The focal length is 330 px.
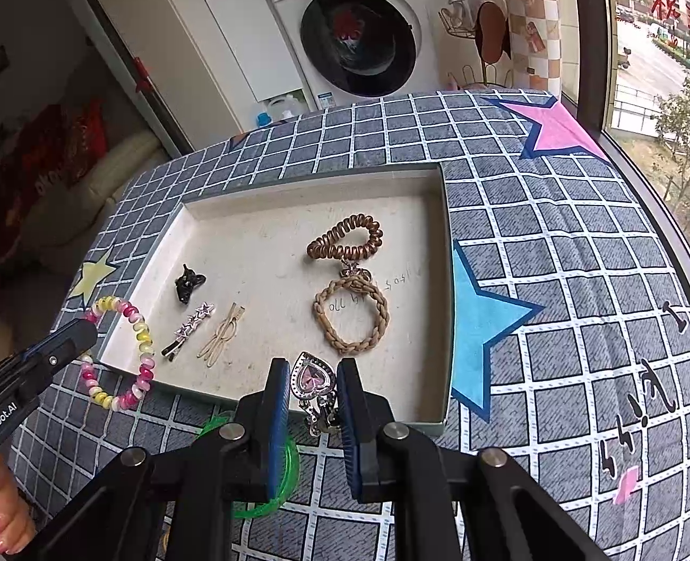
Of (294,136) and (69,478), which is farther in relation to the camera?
(294,136)

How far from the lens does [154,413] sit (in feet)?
0.73

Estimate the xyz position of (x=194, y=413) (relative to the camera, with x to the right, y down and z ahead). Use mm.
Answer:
(-113, 102, 216)

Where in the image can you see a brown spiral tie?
[346, 238]

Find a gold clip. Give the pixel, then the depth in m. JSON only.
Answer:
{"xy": [222, 334], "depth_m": 0.248}

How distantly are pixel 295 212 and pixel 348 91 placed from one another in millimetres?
1185

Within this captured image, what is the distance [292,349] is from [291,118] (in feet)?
1.28

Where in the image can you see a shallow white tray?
[445,222]

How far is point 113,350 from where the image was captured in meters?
0.25

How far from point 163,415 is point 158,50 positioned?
48.32 inches

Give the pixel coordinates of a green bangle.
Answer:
(288, 477)

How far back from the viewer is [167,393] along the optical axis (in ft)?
0.76

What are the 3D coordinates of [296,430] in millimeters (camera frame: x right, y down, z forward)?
(-30, 97, 194)

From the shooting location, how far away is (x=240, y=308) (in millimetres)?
259

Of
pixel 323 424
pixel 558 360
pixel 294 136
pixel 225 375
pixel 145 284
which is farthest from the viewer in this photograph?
pixel 294 136

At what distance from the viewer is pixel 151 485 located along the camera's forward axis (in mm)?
55

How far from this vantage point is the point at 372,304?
0.760ft

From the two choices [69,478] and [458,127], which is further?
[458,127]

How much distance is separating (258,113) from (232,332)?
1.44m

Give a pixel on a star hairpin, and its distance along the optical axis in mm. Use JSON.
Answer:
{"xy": [190, 329], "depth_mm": 256}

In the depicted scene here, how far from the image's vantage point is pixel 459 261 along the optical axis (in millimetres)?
239

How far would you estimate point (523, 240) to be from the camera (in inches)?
9.22

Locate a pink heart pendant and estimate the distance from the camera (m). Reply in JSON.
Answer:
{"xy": [315, 382], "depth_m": 0.118}
